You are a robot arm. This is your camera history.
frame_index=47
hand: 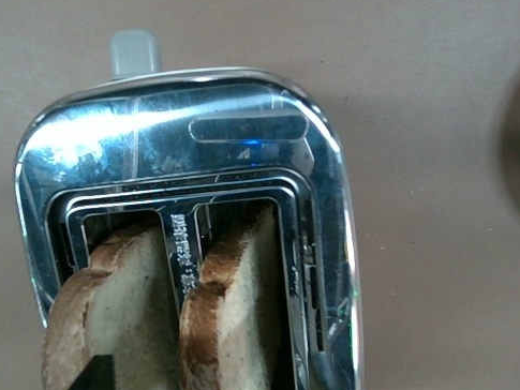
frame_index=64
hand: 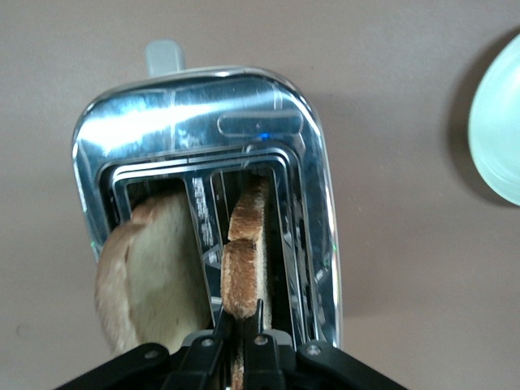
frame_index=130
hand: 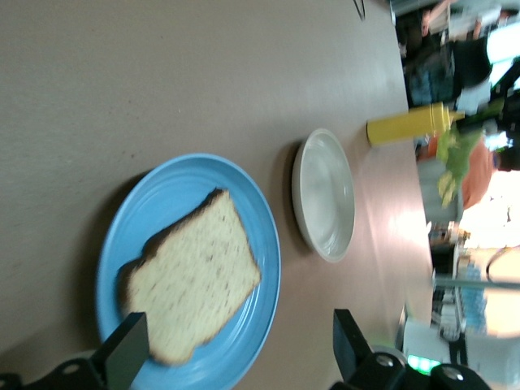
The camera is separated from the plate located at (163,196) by 10 inches.
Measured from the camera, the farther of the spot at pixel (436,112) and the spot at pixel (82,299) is the spot at pixel (436,112).
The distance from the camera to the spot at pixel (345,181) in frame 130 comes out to 22 inches.
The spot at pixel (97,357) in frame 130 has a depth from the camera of 4 inches.
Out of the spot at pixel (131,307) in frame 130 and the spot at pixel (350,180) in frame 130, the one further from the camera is the spot at pixel (350,180) in frame 130.
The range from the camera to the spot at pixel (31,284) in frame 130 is 7 inches.
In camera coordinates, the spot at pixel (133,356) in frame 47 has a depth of 7 inches.
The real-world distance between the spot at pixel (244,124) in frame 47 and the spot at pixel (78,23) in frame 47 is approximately 10 inches.
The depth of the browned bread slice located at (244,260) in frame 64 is 6 inches.
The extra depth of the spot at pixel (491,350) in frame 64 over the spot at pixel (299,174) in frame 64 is 9 inches.
